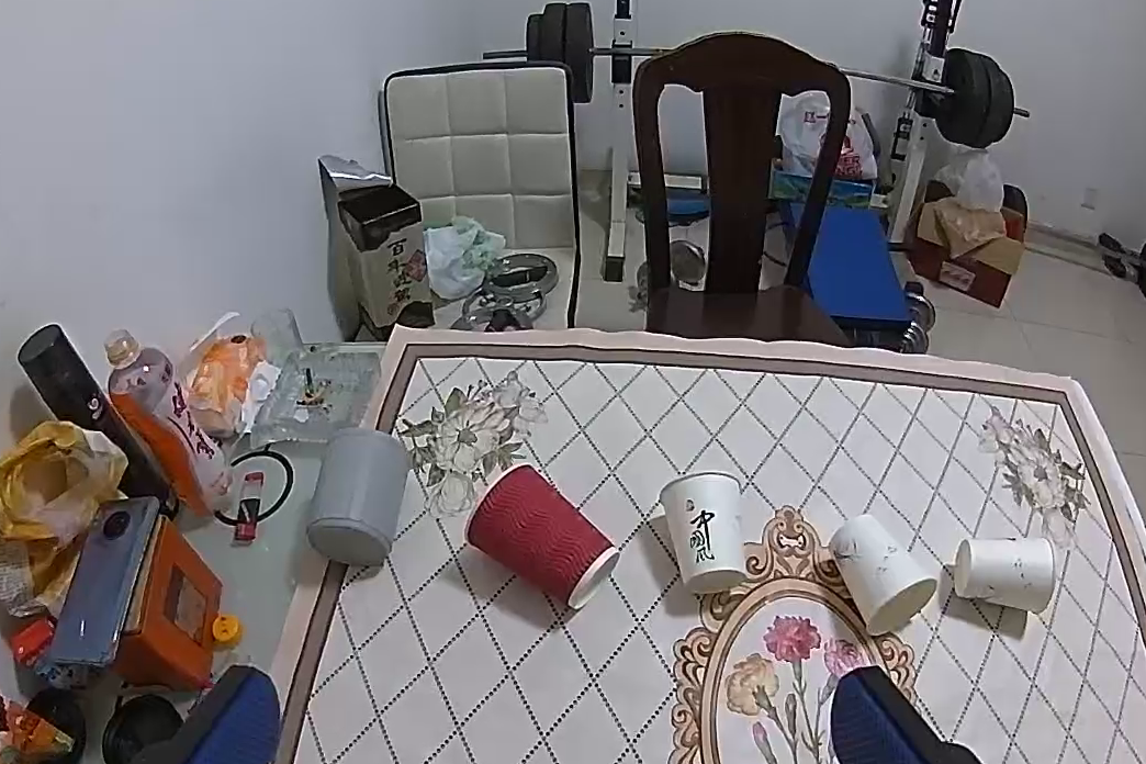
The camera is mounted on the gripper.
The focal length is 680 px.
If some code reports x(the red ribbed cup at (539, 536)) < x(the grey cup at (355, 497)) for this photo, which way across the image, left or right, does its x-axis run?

Left

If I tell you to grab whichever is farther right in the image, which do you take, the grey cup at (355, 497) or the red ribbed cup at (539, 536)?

The red ribbed cup

